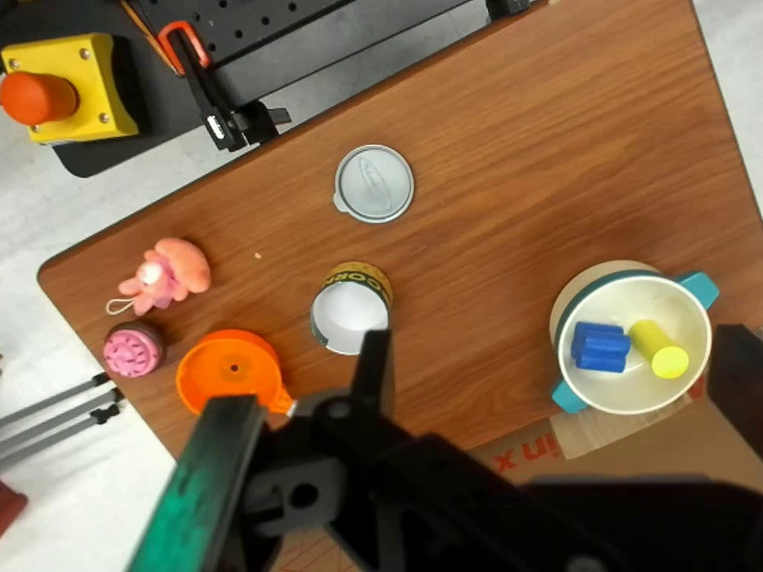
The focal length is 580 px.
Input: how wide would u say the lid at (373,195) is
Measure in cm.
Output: ~6.5 cm
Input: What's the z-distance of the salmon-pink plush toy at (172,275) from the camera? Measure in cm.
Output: ~48.7 cm
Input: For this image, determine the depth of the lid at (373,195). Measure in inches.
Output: ~19.1 in
